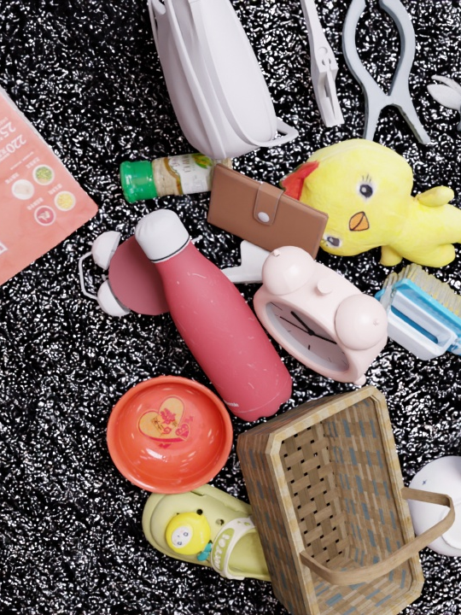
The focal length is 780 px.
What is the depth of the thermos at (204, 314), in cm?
77.3
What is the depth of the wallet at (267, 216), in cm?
77.9
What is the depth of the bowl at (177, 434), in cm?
84.0
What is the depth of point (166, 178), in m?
0.768
